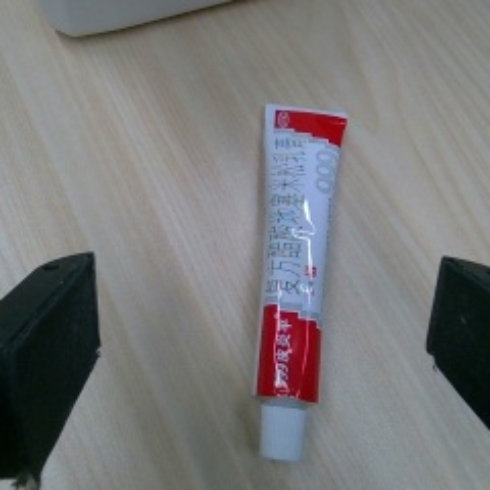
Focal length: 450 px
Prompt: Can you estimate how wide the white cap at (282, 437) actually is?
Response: Probably around 13 millimeters.

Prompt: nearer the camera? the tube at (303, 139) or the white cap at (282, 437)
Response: Pretty sure it's the white cap.

